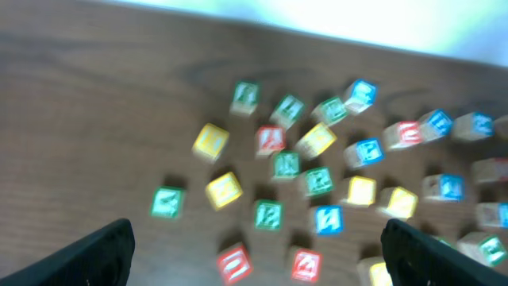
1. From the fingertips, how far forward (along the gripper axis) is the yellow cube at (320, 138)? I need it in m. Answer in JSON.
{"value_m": 0.227}
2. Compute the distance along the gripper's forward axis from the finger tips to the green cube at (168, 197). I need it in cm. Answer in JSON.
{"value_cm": 16.0}
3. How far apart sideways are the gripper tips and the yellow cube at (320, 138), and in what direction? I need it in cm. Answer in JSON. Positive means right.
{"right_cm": 8.2}
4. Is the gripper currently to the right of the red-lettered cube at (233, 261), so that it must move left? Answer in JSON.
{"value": true}
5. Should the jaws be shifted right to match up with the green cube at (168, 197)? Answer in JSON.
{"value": false}
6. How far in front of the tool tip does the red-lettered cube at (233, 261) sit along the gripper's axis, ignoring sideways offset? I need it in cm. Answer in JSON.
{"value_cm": 12.3}
